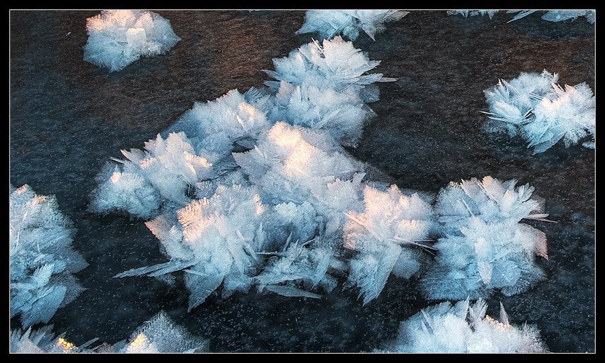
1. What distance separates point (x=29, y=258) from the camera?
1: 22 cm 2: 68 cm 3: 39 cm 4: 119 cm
3
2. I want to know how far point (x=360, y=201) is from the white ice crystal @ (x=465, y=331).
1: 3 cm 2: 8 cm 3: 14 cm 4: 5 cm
2
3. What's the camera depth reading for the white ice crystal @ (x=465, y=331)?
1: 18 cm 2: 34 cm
2
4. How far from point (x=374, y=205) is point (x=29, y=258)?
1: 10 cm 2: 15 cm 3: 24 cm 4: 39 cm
2
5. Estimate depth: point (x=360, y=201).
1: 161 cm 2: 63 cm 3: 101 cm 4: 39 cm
4
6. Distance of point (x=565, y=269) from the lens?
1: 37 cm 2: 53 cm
1
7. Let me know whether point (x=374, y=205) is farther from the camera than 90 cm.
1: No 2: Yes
1
